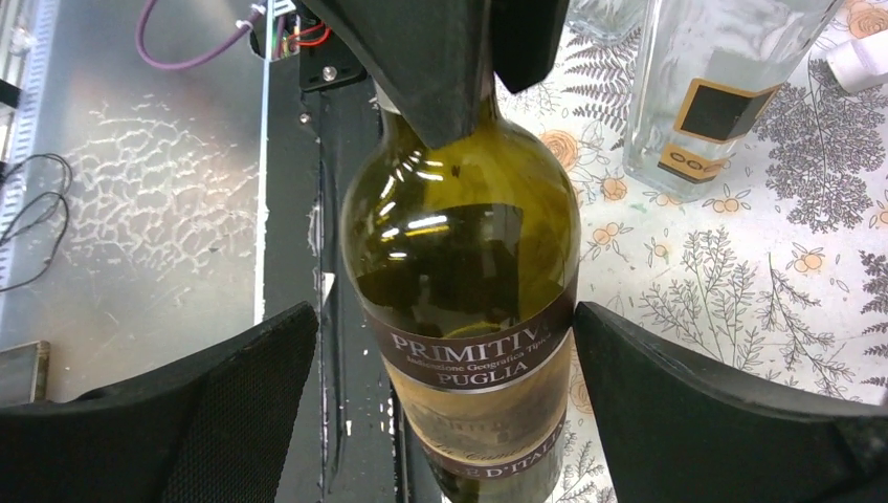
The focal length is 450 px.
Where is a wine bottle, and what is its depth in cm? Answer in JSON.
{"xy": [461, 225], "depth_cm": 11.1}
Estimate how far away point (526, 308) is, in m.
0.12
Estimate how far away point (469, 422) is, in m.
0.15
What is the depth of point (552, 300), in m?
0.13
